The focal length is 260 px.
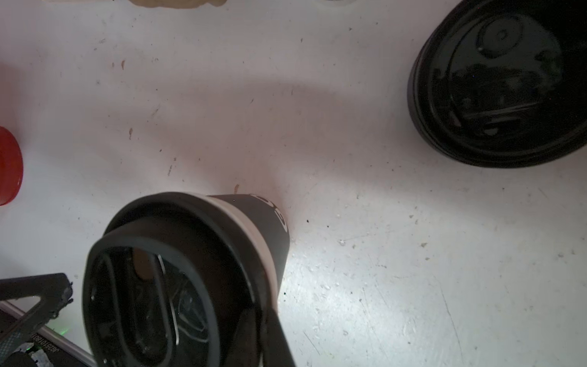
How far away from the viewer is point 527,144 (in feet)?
0.52

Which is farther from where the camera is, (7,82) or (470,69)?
(7,82)

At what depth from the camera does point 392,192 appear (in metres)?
0.21

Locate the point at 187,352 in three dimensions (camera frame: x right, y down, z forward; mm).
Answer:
(-40, 59, 93)

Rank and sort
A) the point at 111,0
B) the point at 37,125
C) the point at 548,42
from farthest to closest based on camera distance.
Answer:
the point at 37,125 > the point at 111,0 > the point at 548,42

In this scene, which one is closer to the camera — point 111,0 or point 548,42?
point 548,42

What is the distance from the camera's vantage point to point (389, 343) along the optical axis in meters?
0.21

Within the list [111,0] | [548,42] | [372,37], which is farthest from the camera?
[111,0]

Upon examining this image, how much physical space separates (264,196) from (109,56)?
21.0 centimetres

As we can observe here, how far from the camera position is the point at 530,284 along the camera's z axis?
0.648 ft

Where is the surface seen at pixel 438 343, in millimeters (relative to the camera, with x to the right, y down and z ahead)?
(104, 109, 208)

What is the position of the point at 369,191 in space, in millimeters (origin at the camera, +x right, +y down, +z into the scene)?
(57, 5, 209)

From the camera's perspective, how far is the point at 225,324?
0.09m

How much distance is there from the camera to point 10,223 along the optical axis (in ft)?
0.91

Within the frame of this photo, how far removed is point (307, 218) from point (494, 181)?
0.13 m

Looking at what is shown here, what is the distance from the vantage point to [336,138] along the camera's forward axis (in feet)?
0.69

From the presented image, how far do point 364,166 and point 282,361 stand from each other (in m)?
0.16

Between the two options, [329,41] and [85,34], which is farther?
[85,34]

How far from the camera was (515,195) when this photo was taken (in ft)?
0.64

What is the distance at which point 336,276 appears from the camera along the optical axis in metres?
0.22

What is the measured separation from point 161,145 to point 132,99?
5.5 centimetres

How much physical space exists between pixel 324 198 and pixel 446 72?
0.360 feet

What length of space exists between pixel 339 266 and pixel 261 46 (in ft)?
0.59
